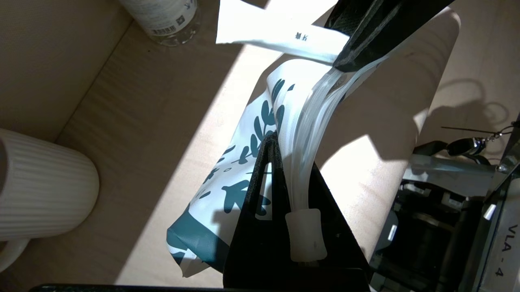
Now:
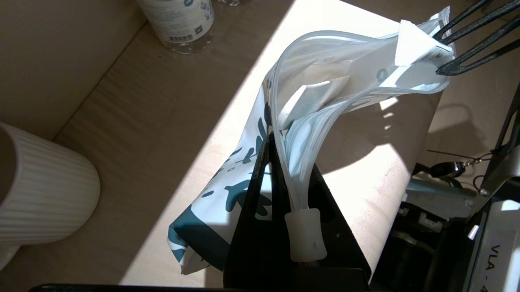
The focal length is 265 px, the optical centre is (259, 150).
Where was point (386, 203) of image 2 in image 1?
[381, 185]
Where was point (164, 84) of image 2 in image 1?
[154, 78]
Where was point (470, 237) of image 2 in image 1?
[486, 216]
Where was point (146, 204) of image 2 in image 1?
[142, 196]
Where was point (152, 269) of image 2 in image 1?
[150, 257]
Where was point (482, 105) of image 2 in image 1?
[516, 72]
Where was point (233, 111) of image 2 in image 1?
[222, 100]
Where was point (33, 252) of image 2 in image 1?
[45, 244]
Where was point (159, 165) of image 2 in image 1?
[152, 158]
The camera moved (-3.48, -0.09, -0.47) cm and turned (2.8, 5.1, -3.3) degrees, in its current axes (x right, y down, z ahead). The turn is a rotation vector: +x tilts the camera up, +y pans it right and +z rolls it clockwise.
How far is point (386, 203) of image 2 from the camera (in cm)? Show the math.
Same point in image 1: (381, 185)
Lens distortion: small
With the camera's turn undone = (381, 185) rotated by (-2.8, -5.1, 3.3) degrees = (352, 203)
Parallax in x = 352 - 386 = -34 px
Pixels from centre = 352 - 259 = 93 px
Depth = (focal length * move right - pixels from centre * move ahead) / parallax = (265 * (-3.48) - 93 * (-0.47)) / (-34) = (-922.2 - (-43.71)) / (-34) = -878.49 / (-34) = 25.8 cm
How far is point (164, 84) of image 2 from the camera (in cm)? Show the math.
Same point in image 1: (154, 78)
Lens distortion: small
With the camera's turn undone = (154, 78) rotated by (-2.8, -5.1, 3.3) degrees = (131, 82)
Parallax in x = 131 - 164 = -33 px
Pixels from centre = 131 - 259 = -128 px
Depth = (focal length * move right - pixels from centre * move ahead) / parallax = (265 * (-3.48) - (-128) * (-0.47)) / (-33) = (-922.2 - 60.16) / (-33) = -982.36 / (-33) = 29.8 cm
